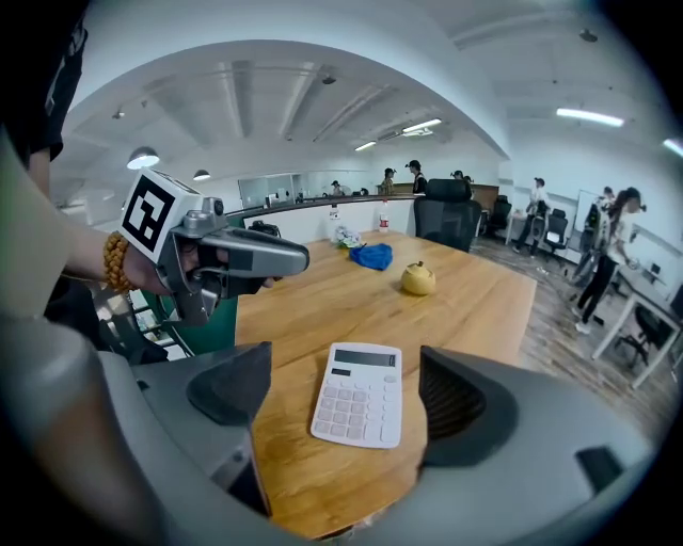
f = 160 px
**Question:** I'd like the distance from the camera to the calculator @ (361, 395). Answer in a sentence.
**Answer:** That's 197mm.

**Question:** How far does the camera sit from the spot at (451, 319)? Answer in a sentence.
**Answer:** The depth is 338mm.

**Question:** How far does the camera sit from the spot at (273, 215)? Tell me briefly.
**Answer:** Around 804mm.

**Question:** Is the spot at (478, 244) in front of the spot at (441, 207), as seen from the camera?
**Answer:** No

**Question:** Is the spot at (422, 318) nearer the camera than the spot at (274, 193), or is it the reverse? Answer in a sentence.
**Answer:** It looks like the spot at (422, 318) is nearer.

